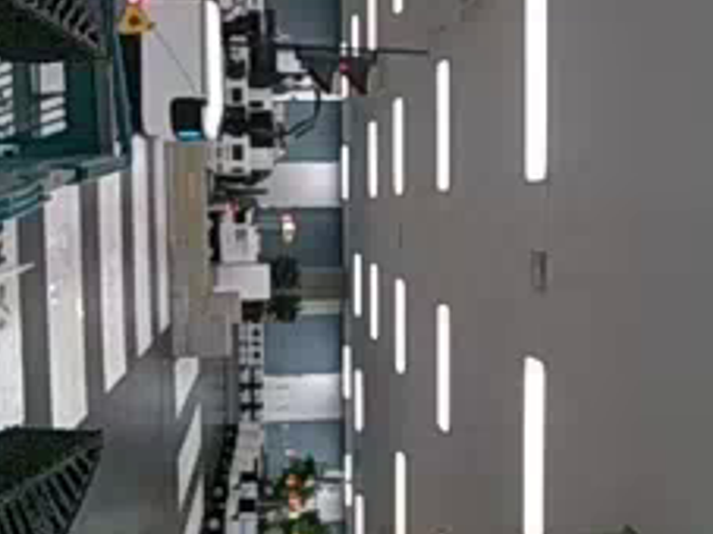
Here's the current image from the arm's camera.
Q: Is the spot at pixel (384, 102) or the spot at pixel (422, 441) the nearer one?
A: the spot at pixel (422, 441)
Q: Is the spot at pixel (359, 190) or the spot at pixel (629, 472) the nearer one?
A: the spot at pixel (629, 472)
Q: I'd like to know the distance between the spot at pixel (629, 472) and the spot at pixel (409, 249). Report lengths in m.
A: about 5.23 metres
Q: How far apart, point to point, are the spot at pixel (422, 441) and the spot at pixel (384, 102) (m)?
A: about 4.55 metres
